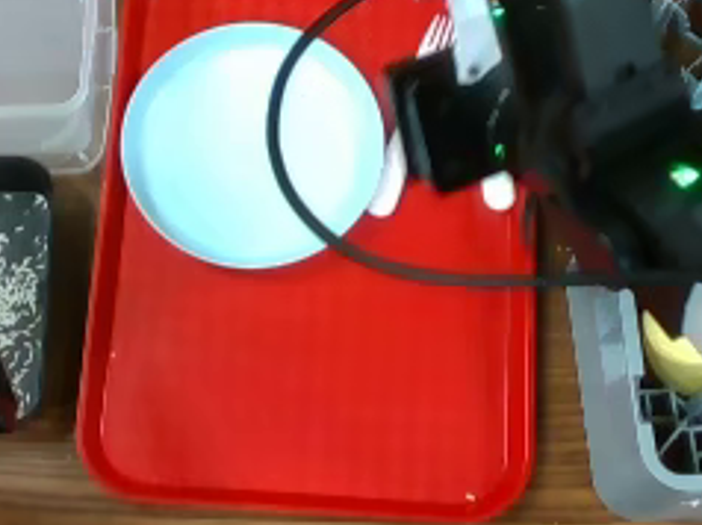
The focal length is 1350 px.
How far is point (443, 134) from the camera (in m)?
0.666
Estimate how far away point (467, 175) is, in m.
0.678
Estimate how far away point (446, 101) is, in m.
0.660
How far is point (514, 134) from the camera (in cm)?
62.6
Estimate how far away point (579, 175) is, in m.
0.553
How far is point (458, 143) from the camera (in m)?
0.670
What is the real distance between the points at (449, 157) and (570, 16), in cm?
15.6
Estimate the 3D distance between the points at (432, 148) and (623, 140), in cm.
13.2
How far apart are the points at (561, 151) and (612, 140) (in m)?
0.032
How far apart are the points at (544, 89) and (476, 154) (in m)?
0.114
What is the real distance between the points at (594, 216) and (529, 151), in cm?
8.5
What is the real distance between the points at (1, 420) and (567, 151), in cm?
33.7
